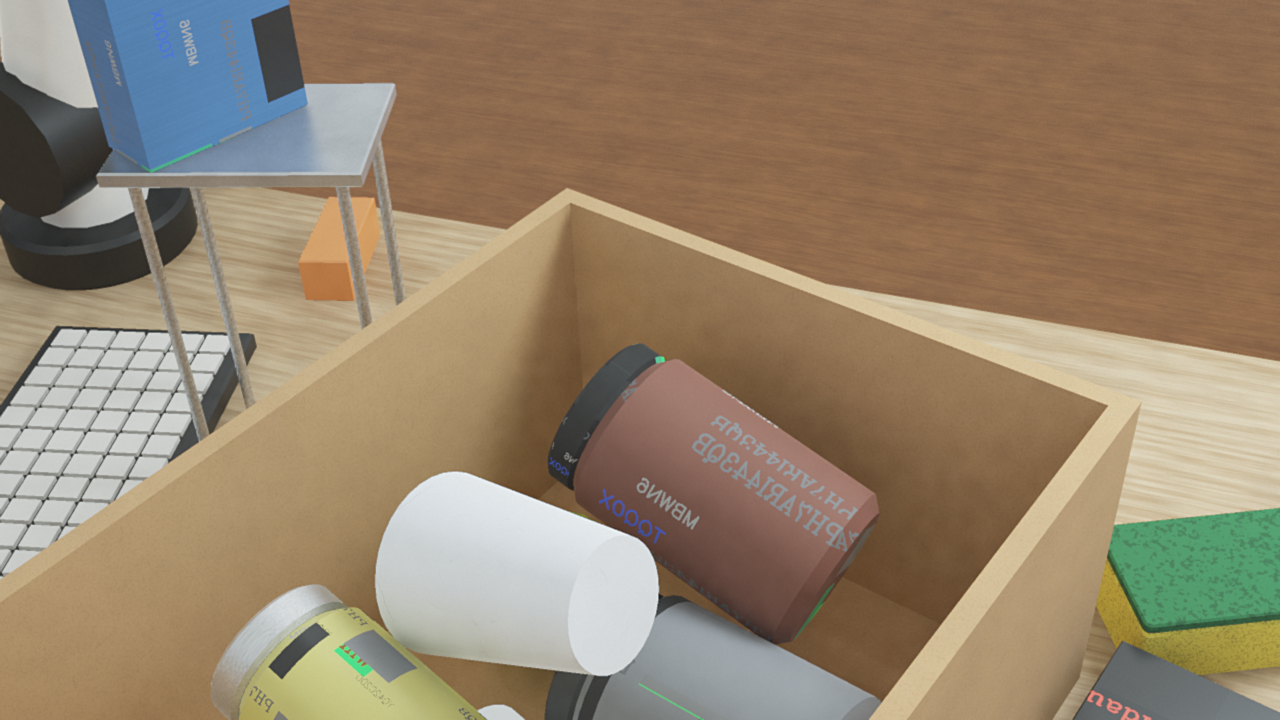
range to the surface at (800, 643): 0.725 m
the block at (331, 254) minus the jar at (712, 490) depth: 0.337 m
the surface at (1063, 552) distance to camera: 0.582 m
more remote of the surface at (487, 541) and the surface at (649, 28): The surface at (649, 28)
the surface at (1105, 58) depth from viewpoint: 2.746 m
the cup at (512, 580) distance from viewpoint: 0.520 m
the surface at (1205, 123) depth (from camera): 2.543 m
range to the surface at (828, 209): 2.364 m
